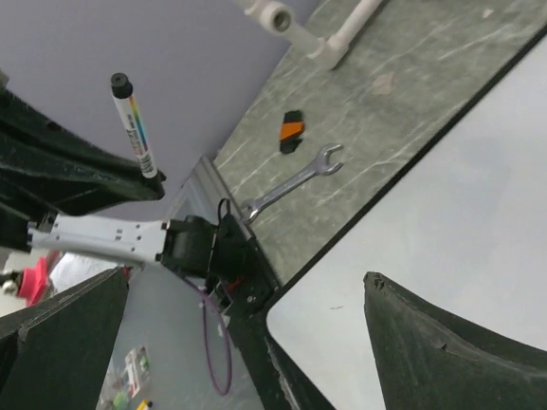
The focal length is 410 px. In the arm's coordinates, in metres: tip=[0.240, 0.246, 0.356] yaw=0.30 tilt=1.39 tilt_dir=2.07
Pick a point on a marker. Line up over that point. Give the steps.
Marker: at (137, 141)
Where the gripper would land: (537, 358)
Gap right in the image ≈ -0.087 m
Gap up in the image ≈ 0.102 m
Image right, in the arm's axes = (cos(yaw), sin(yaw)) = (cos(0.30), sin(0.30)) = (0.955, 0.296)
Image up, in the arm's axes = (-sin(yaw), cos(yaw)) = (-0.296, 0.955)
Move = gap right · image right + gap up · image up = -0.087 · (0.955, 0.296) + 0.102 · (-0.296, 0.955) = (-0.113, 0.072) m
New position = tip + move = (0.240, 0.246) + (-0.113, 0.072) = (0.127, 0.318) m
Length of the move = √((-0.113)² + 0.072²) = 0.134 m
Lined up before moving (within 0.02 m)? 0.134 ≥ 0.02, so no
